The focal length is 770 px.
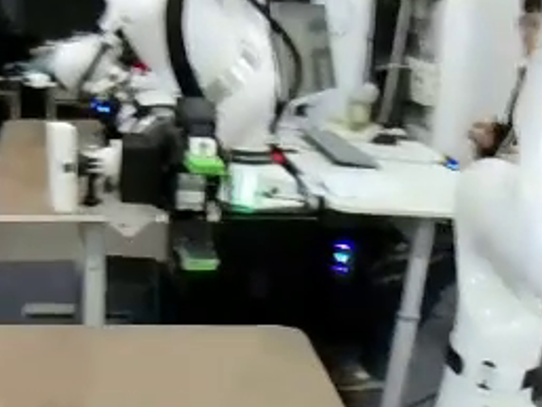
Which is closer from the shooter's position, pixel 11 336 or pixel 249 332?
pixel 11 336

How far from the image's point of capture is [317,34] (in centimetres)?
293.1

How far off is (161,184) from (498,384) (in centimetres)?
46.3

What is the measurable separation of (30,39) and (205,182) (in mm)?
3337

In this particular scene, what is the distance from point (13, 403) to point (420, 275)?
1.574 meters

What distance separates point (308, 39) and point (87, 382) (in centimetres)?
225.6

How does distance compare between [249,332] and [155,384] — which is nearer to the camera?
[155,384]

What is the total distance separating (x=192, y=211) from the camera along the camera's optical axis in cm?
61.2

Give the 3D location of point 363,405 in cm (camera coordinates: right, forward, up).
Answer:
(30.9, 237.7, -63.5)

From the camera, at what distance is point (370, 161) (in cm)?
235.9

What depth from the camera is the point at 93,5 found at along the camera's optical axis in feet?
13.448

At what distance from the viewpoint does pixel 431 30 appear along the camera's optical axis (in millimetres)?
4936

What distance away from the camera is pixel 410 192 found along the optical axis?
209.7 centimetres

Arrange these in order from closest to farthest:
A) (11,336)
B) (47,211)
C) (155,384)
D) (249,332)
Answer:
(155,384), (11,336), (249,332), (47,211)

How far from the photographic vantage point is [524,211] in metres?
0.753

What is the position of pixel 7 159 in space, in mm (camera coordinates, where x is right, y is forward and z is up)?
(-753, 2112, 139)

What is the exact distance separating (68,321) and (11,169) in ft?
3.119

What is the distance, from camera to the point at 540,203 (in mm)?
741

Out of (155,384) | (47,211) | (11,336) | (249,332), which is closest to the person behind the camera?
(155,384)

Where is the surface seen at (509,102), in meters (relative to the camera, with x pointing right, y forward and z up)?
(1.359, 4.192, 0.589)

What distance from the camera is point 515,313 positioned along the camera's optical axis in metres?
0.838

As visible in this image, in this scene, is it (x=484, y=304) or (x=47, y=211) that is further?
(x=47, y=211)

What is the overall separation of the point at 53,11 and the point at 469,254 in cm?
367.5
